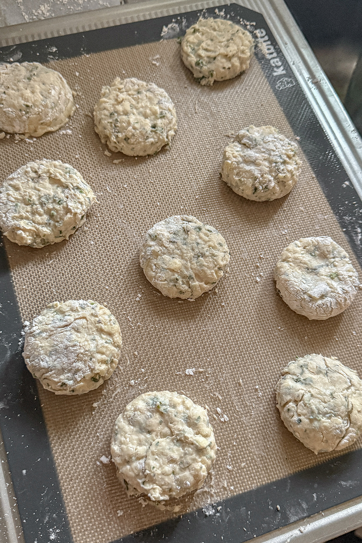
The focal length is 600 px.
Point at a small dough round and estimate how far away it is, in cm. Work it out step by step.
Pixel: (163, 446)
Edge pixels: (160, 500), (165, 390)
Size in pixels = sqrt((165 - 160)**2 + (500 - 390)**2) = 110 px
Actual size ~ 6.7 cm
Distance from the camera = focal length * actual size / size in pixels = 600 * 6.7 / 110 = 36.5 cm
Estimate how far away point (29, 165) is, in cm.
43.4
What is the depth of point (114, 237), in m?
0.435
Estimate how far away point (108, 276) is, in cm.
42.3
